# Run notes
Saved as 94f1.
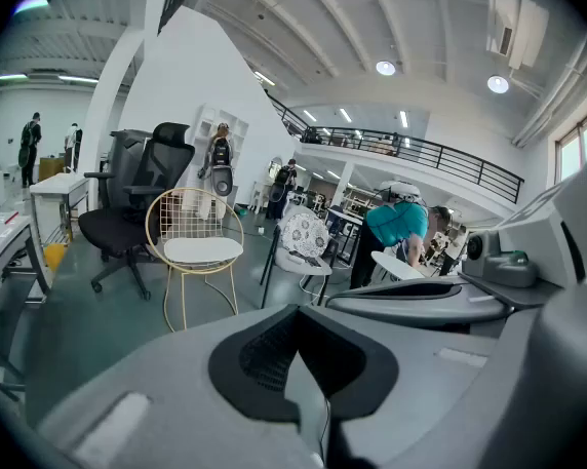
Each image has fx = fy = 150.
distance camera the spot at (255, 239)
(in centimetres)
It's roughly 223 cm from the lens.
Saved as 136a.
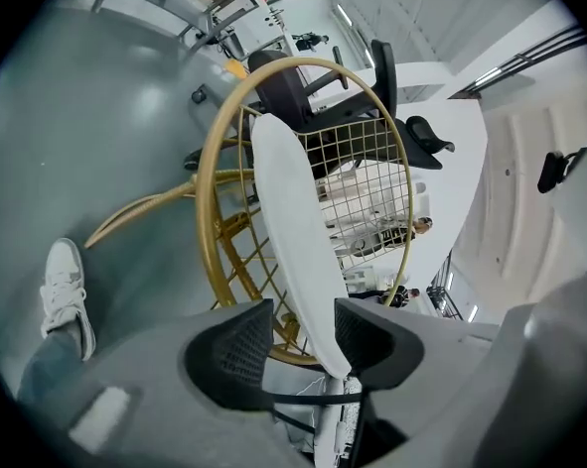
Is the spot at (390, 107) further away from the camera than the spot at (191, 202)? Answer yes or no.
No.
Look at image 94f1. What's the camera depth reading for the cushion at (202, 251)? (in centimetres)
Maybe 73 cm.
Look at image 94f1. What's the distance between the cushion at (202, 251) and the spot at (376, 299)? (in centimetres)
Looks like 83 cm.
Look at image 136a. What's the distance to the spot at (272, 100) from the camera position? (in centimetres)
It's about 34 cm away.
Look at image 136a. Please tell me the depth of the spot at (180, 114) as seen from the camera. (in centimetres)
44 cm.
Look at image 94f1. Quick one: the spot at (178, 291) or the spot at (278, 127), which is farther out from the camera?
The spot at (278, 127), it's more distant.
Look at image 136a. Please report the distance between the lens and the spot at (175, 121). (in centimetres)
Maybe 43 cm.
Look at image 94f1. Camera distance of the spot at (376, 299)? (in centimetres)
I'd say 8 cm.
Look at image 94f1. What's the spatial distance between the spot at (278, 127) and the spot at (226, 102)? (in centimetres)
Approximately 144 cm.
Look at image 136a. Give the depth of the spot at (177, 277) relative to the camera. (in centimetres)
Roughly 41 cm.
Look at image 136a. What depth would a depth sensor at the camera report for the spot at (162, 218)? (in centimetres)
40 cm, roughly.
